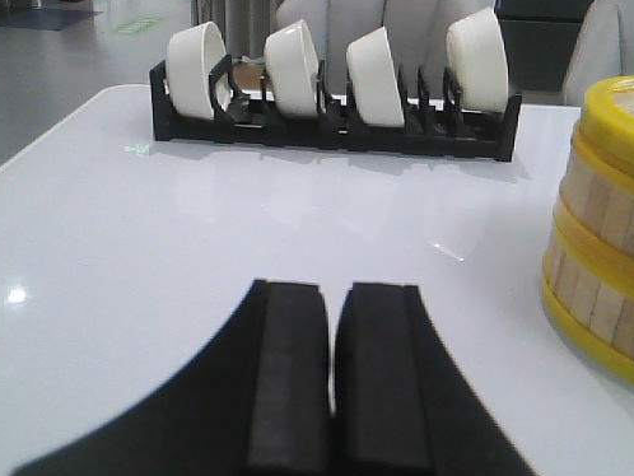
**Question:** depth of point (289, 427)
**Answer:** 8.2cm

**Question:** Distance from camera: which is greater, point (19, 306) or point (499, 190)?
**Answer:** Point (499, 190)

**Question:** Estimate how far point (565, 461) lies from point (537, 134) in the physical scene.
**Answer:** 52.8cm

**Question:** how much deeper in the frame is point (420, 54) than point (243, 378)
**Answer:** 133.4cm

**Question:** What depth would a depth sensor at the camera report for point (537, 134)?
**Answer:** 77.2cm

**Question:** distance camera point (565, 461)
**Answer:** 32.9cm

